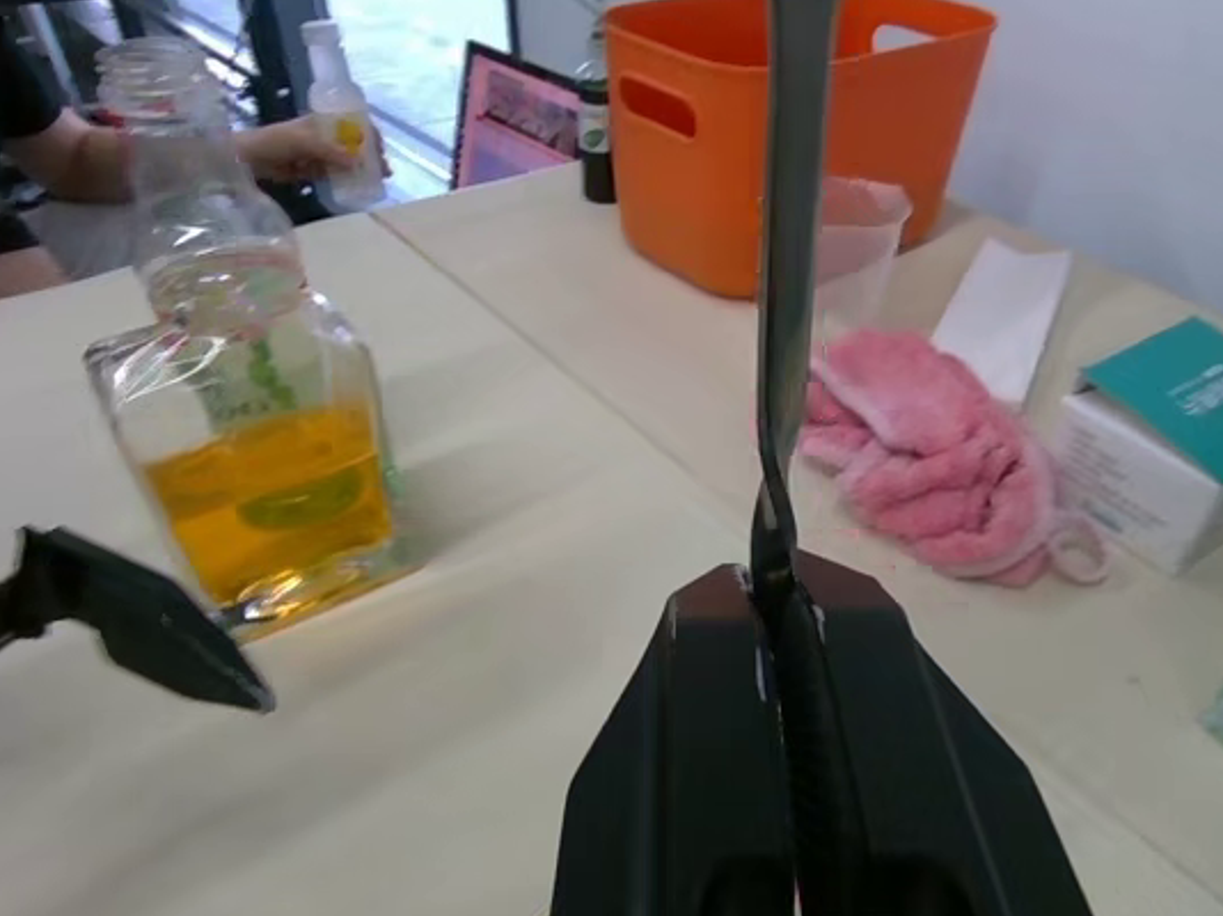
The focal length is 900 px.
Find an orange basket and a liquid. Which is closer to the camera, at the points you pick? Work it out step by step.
Orange basket: pixel (663, 53), depth ≈ 52.2 cm
Liquid: pixel (275, 507), depth ≈ 33.5 cm
Comparison: 33.5 < 52.2
Closer: liquid
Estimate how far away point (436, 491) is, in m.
0.434
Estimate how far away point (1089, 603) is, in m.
0.392
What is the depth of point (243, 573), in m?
0.343
